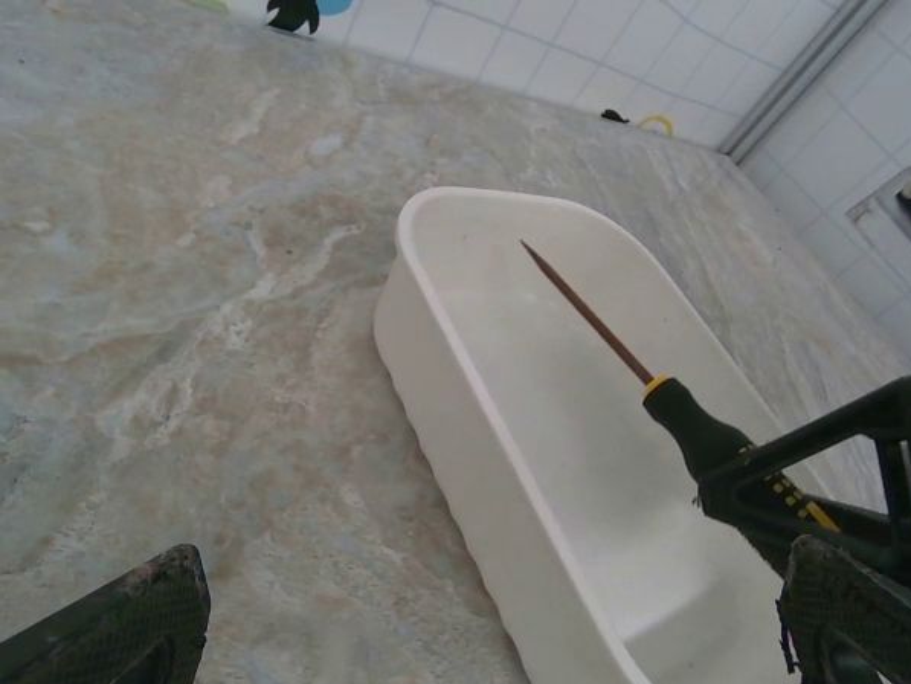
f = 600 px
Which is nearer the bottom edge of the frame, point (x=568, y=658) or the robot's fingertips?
Point (x=568, y=658).
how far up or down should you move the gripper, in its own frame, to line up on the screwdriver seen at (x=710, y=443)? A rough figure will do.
Down: 6 centimetres.
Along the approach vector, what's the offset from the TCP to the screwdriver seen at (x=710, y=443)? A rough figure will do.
12 centimetres.
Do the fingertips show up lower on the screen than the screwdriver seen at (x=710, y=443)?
Yes.
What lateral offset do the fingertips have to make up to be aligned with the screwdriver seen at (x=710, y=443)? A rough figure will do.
Right: 8 centimetres.
